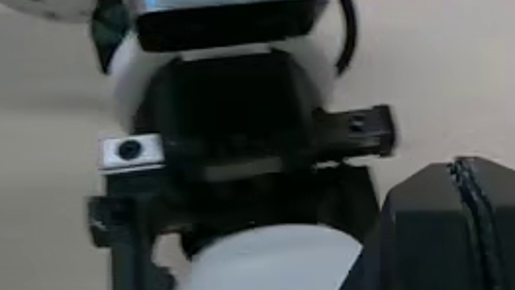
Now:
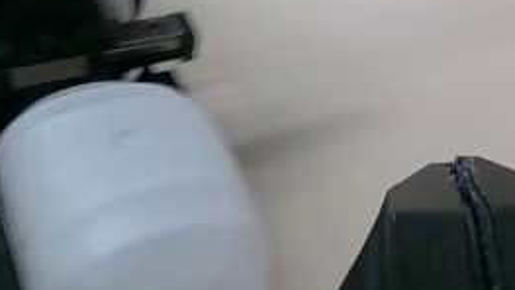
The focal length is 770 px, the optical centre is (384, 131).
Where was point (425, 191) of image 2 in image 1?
on the gripper
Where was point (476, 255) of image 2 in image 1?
on the gripper
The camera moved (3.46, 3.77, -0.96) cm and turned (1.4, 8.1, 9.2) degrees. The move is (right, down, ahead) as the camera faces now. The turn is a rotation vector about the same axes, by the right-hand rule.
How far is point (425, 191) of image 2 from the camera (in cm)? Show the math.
Match in image 1: it moves with the camera, so can't triangulate
Estimated depth ≈ 8.2 cm
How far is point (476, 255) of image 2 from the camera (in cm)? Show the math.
Match in image 1: it moves with the camera, so can't triangulate
Estimated depth ≈ 7.0 cm
